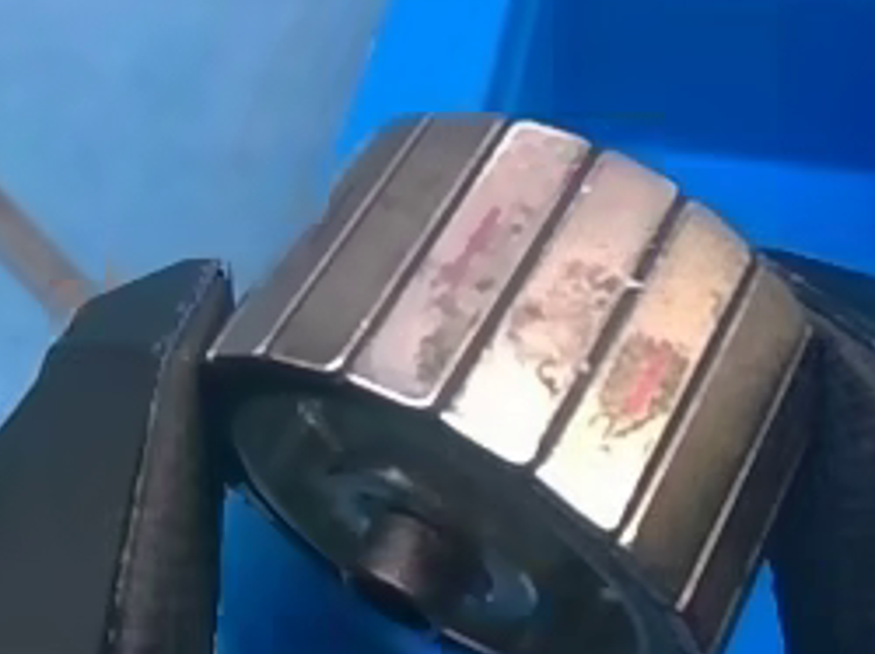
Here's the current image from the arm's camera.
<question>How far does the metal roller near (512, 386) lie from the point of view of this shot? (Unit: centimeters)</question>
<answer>Somewhere near 7.5 centimeters.</answer>
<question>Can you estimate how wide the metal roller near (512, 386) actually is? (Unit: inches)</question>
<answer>I'd put it at 1.3 inches.</answer>
